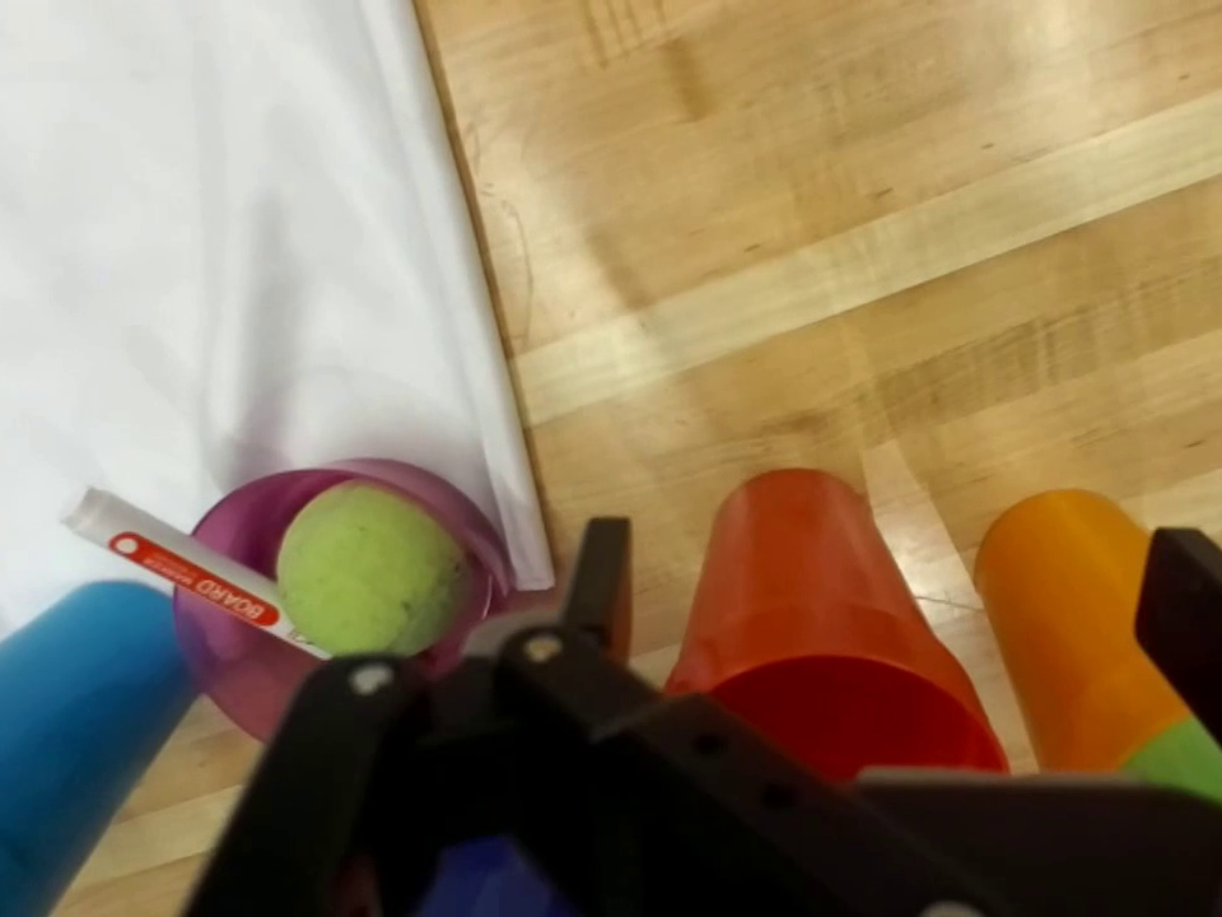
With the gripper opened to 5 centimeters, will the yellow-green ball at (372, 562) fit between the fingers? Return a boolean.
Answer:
False
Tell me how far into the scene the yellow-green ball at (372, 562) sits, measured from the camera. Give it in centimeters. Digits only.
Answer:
29.8
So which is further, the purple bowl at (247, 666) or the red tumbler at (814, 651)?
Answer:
purple bowl
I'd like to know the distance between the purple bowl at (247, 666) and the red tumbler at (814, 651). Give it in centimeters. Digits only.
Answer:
23.5
